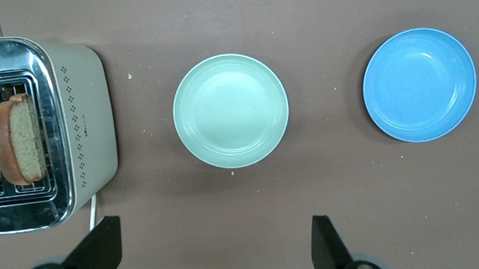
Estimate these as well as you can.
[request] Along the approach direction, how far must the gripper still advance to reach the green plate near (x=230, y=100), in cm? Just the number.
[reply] 41.5
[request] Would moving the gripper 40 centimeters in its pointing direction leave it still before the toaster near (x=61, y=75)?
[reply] No.
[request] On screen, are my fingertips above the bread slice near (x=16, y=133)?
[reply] No.
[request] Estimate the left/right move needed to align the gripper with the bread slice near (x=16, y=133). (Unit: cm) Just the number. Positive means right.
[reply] -24.5
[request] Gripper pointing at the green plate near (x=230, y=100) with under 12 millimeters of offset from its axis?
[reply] No.
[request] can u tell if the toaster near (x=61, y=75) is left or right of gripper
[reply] left
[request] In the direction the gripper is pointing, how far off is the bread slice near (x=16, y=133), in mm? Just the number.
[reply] 206
